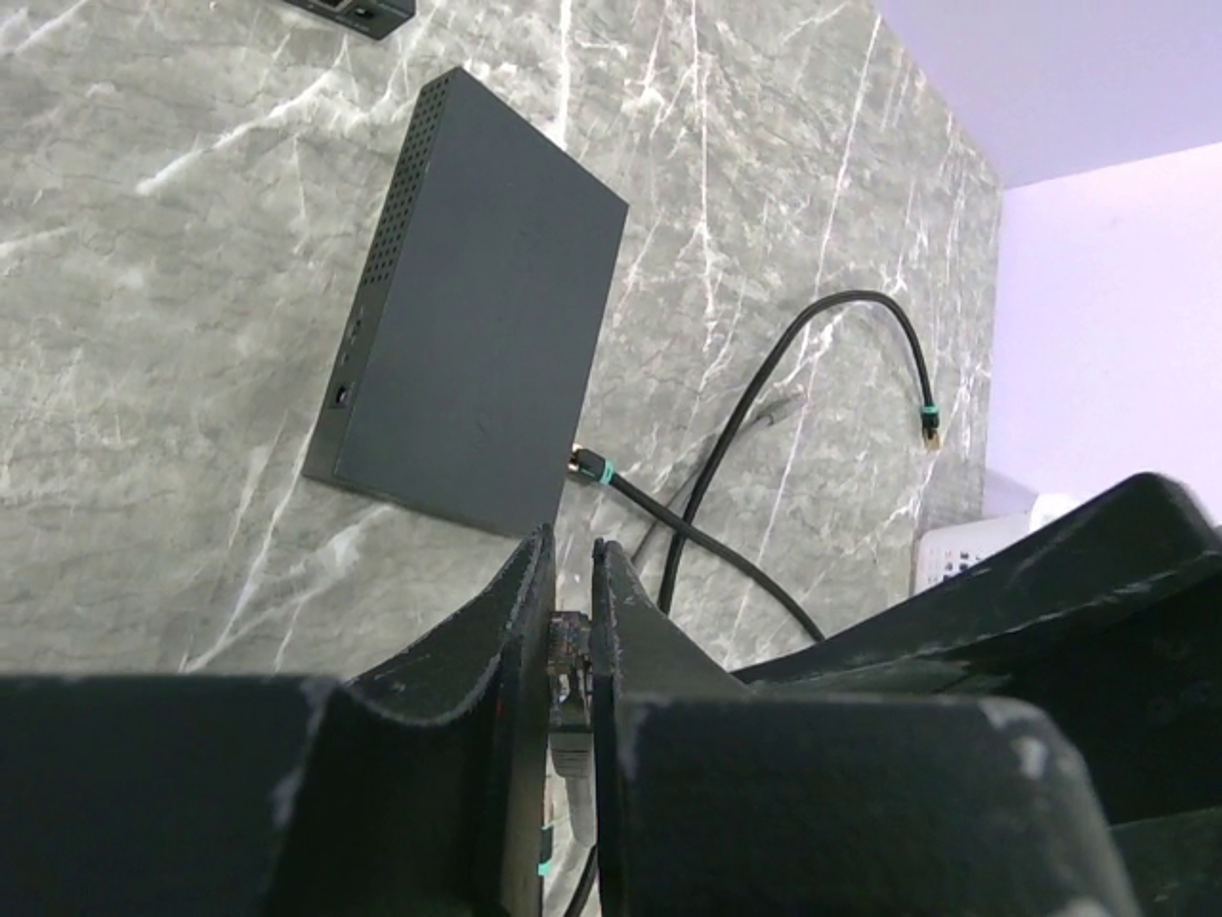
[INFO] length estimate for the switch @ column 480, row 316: 16 cm
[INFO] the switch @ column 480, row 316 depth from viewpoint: 28 cm
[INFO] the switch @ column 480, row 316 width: 10 cm
